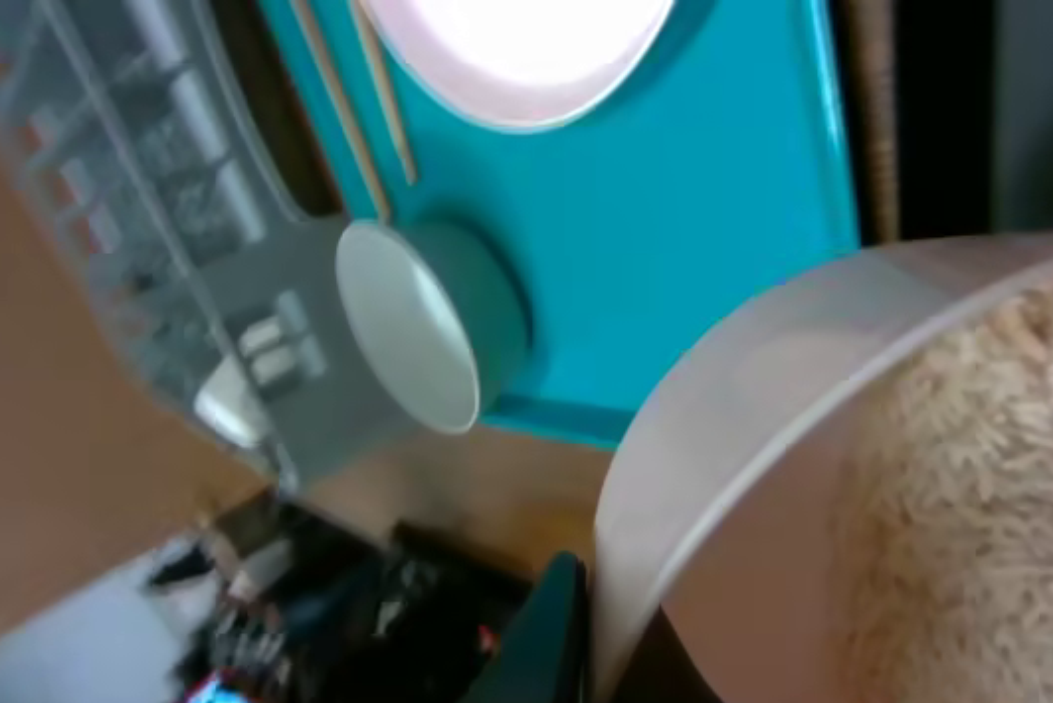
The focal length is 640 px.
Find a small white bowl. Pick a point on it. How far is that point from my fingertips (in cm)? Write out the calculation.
Where the fingertips would meet: pixel (588, 589), depth: about 9.5 cm
Small white bowl: pixel (426, 315), depth: about 39.0 cm
Ahead = object depth - fingertip depth = 39.0 - 9.5 = 29.5 cm
Right of the fingertips: about -9.9 cm
Down from the fingertips: about -5.8 cm
Total distance = sqrt(ahead^2 + right^2 + down^2) = sqrt(29.5^2 + (-9.9)^2 + (-5.8)^2) = 31.7 cm
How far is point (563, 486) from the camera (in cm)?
39.0
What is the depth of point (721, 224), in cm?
22.8
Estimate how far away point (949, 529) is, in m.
0.121
